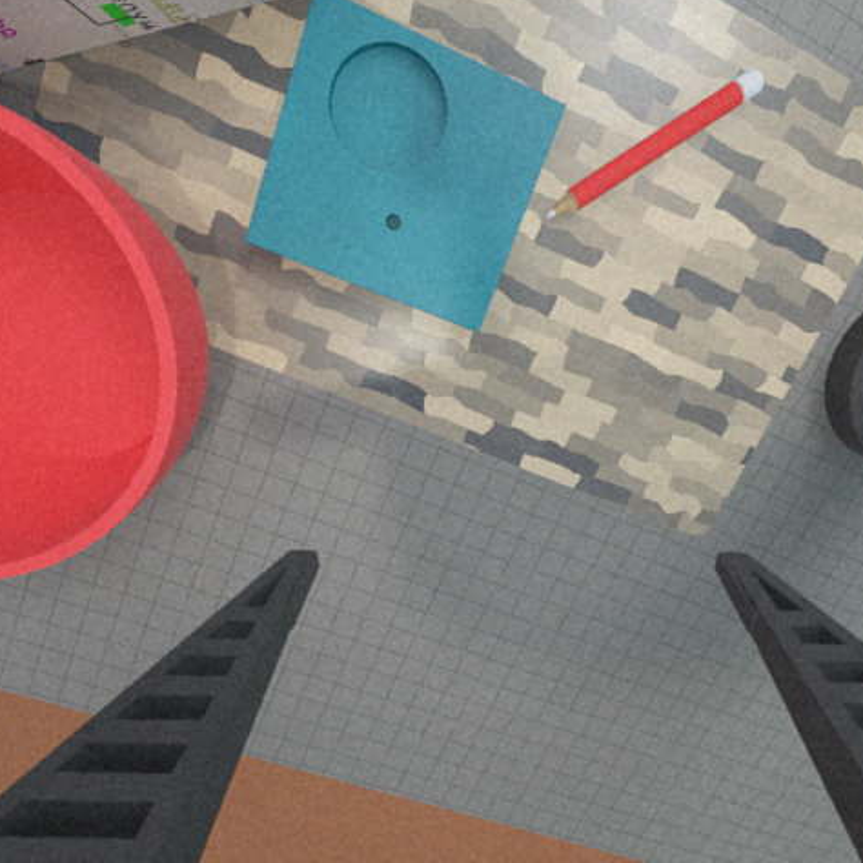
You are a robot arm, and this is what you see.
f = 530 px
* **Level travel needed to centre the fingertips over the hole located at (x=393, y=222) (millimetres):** 86mm
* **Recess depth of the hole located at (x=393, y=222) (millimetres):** 7mm
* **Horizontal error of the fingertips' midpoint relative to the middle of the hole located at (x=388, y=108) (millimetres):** 126mm
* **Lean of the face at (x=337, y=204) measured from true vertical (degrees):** 90°
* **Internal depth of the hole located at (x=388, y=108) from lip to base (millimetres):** 5mm
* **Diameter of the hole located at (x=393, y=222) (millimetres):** 6mm
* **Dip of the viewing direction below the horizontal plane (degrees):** 75°
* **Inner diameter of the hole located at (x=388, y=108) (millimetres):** 46mm
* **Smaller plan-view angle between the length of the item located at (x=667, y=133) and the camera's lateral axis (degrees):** 34°
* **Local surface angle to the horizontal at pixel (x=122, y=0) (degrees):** 90°
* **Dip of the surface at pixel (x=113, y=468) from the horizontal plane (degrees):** 65°
